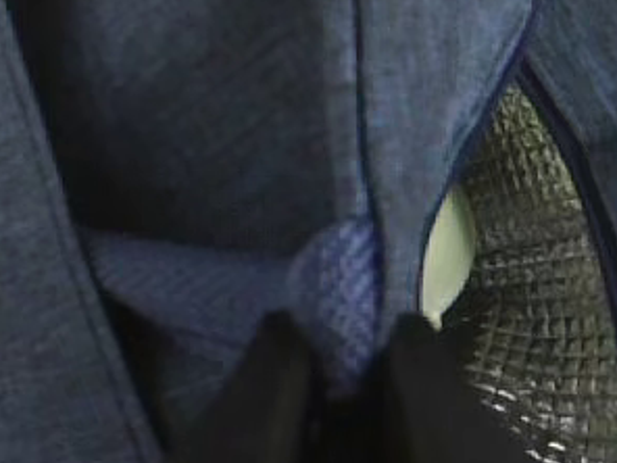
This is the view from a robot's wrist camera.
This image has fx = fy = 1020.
distance camera to point (249,295):
11.7 centimetres.
real distance point (363,11) to point (392,349):
3.6 centimetres.
z offset point (457,322) from point (242,409):
17.9 centimetres.
direct distance point (242,409)–point (251,403):
0.1 centimetres.
depth of point (355,220):
10.7 centimetres.
point (251,403) camera depth:
9.5 centimetres.
